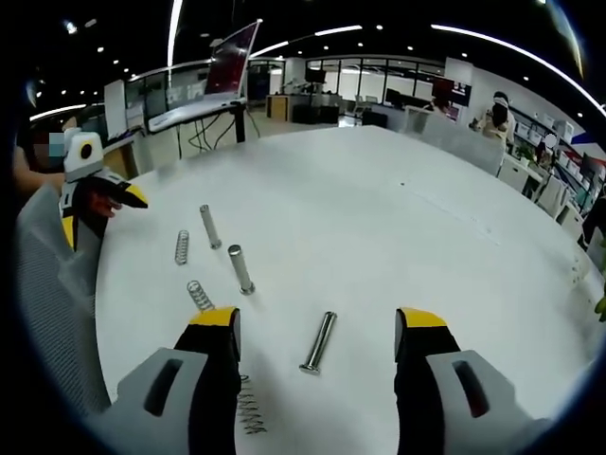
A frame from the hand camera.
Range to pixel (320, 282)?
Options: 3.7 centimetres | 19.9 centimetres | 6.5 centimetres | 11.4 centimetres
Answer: 19.9 centimetres
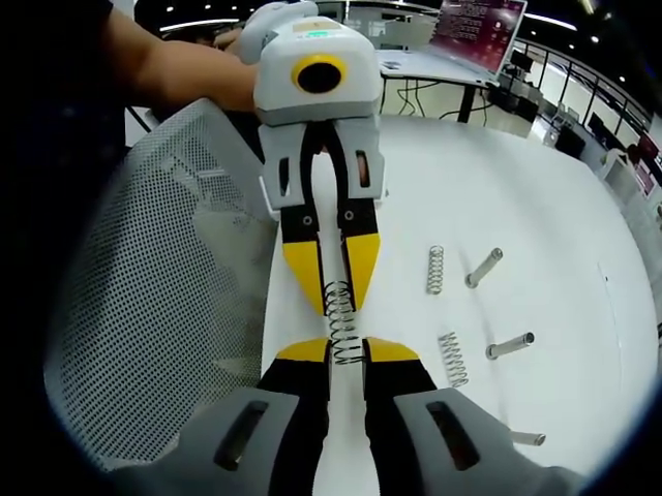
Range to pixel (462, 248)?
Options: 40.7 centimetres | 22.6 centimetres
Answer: 22.6 centimetres
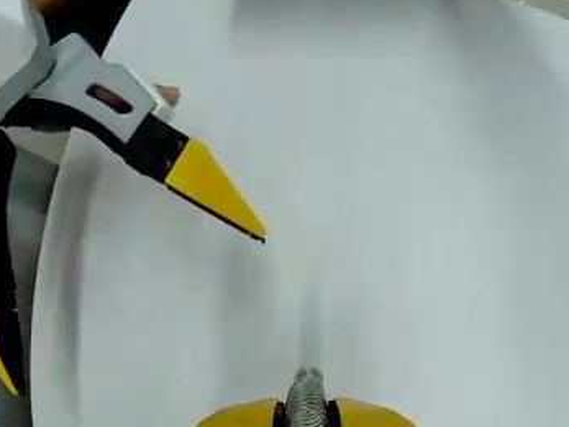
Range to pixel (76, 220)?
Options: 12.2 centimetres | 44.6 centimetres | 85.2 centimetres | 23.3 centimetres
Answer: 23.3 centimetres
